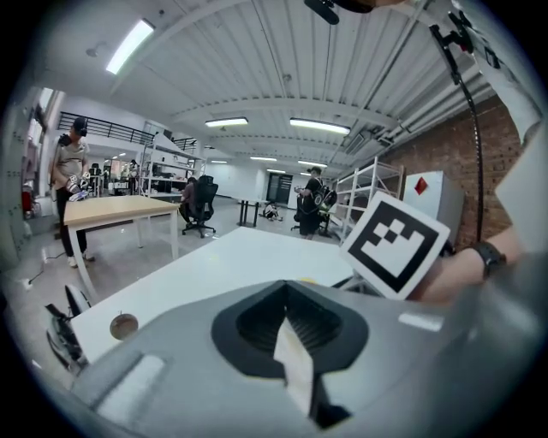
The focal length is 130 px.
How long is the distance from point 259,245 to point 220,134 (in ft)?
14.961

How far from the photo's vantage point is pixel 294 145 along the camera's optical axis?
3903 mm

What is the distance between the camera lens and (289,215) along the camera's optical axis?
16.007 feet

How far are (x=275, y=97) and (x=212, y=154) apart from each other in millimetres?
3748

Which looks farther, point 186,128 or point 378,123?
point 186,128

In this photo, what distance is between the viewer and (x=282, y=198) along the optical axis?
4.813 m

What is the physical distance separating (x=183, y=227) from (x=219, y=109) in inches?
99.64

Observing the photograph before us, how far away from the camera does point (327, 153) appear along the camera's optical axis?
3.875 meters

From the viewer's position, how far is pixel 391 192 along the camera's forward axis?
1.755 metres

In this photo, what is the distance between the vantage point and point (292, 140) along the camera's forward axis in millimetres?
3519

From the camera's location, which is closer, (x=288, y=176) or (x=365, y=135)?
(x=365, y=135)

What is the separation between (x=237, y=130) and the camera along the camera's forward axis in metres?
3.360

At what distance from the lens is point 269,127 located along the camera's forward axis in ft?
9.972

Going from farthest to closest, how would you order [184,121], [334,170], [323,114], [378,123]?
[334,170]
[184,121]
[323,114]
[378,123]

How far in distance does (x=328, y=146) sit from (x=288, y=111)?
1718 millimetres

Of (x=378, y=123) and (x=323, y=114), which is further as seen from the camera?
(x=323, y=114)

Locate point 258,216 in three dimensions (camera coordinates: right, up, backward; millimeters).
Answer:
(-675, 23, -4343)

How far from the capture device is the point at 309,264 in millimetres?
450

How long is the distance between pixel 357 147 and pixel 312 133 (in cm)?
117.3

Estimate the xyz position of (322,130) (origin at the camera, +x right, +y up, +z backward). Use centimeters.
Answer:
(107.6, 212.0, -269.0)

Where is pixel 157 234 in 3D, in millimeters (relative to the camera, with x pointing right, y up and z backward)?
(-2002, -290, -1683)

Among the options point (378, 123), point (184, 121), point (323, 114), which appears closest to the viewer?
point (378, 123)

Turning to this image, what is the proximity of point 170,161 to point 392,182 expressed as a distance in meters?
5.198
